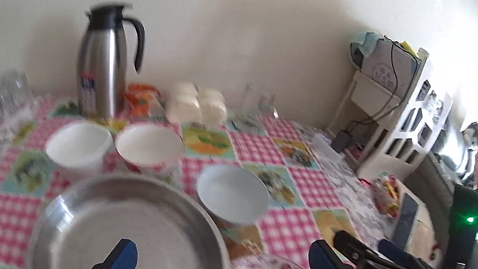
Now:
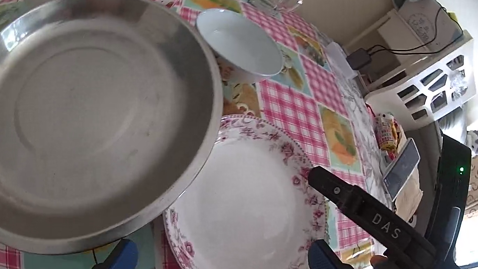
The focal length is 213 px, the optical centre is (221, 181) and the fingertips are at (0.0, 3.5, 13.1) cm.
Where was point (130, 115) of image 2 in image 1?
out of view
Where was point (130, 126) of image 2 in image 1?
out of view
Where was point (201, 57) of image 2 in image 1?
[208, 229]
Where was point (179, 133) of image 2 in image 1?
out of view
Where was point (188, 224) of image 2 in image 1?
out of view
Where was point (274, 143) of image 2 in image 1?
[275, 267]
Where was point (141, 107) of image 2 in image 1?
out of view
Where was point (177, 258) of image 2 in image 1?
out of view
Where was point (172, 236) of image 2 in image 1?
out of view
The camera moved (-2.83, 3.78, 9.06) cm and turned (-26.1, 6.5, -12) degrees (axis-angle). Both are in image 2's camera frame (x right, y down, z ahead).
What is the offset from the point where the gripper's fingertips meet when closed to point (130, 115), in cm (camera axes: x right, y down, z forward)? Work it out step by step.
Match in image 1: out of view, so can't triangulate
Depth by eye ≈ 15.4 cm
Right of the camera ≈ -7.3 cm
Down from the camera ≈ -5.3 cm
Offset = (right, down, depth) − fingertips = (-7.3, -5.3, 15.4) − (0.0, 3.5, 13.1) = (-7.3, -8.8, 2.3) cm
Between the fingers? no
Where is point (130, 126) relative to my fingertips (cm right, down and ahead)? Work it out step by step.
Match in image 1: out of view, so can't triangulate
Depth by eye ≈ 15.3 cm
Right of the camera ≈ -7.2 cm
Down from the camera ≈ -4.3 cm
Offset = (right, down, depth) − fingertips = (-7.2, -4.3, 15.3) − (0.0, 3.5, 13.1) = (-7.2, -7.8, 2.2) cm
Between the fingers? no
